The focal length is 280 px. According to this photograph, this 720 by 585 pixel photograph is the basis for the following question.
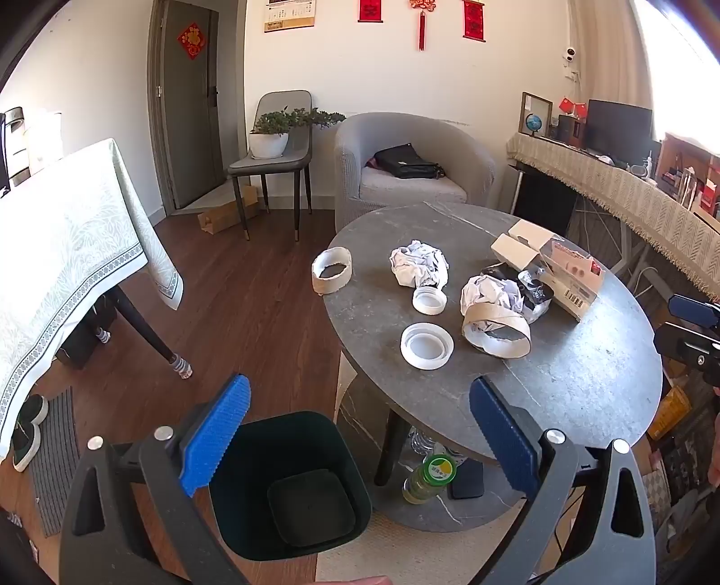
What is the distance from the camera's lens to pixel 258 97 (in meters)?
1.319

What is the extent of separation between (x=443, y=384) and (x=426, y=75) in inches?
68.24

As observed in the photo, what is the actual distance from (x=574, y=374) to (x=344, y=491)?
544 mm

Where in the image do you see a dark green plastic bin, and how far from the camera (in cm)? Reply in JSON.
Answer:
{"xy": [288, 486], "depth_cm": 52.1}

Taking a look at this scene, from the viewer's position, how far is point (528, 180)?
1277mm

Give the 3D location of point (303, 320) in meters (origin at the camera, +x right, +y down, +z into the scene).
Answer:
(-0.191, 0.079, 0.969)

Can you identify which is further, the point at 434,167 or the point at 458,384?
the point at 434,167

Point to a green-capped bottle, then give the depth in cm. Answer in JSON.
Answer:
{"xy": [430, 477], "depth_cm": 31.2}

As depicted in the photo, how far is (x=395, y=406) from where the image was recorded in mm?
175

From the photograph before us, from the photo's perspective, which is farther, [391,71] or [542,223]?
[542,223]

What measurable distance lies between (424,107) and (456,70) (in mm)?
341

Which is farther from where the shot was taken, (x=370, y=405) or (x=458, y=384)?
(x=370, y=405)

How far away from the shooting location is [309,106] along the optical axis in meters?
1.305

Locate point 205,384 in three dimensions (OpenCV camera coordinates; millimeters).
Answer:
(-468, 265, 731)

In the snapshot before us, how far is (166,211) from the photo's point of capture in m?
1.843

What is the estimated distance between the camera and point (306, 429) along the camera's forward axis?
16.90 inches

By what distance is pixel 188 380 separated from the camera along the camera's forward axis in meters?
0.731

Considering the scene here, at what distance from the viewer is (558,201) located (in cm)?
130.6

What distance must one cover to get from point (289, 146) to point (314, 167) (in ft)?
0.810
